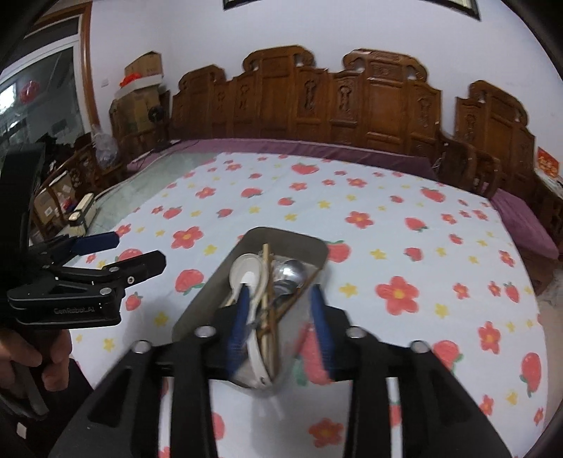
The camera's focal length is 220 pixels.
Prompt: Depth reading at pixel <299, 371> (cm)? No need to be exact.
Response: 21

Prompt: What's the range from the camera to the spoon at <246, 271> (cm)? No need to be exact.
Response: 28

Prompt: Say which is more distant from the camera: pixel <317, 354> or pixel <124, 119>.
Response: pixel <124, 119>

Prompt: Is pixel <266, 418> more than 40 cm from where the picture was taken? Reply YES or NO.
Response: NO

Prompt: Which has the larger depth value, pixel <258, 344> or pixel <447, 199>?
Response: pixel <447, 199>

